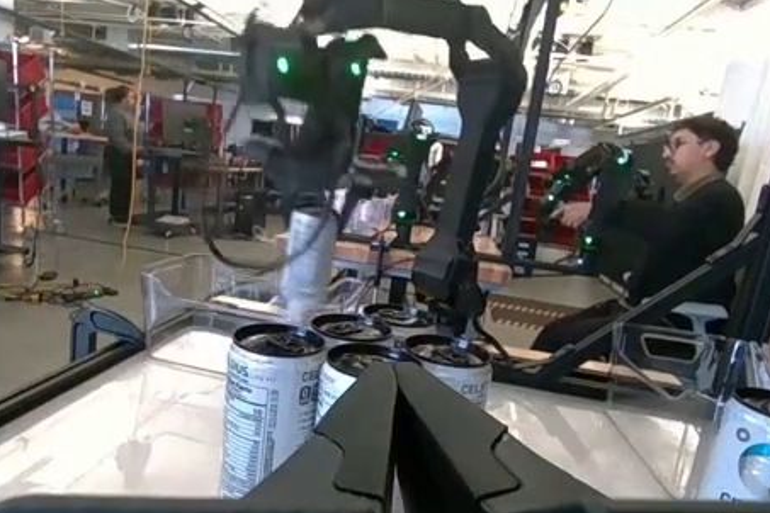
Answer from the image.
Prompt: If the hand keeps moving straight where it points, how far until the fingertips are level with the soda can at (765, 415) in centimeters?
Response: ~16.6 centimeters

Prompt: From the end effector's own viewpoint, up or down to point at the soda can at (765, 415)?
Response: down

Prompt: How much lateral travel brings the tool tip in line with the soda can at (765, 415) in centimeters?
Response: right 22.2 centimeters

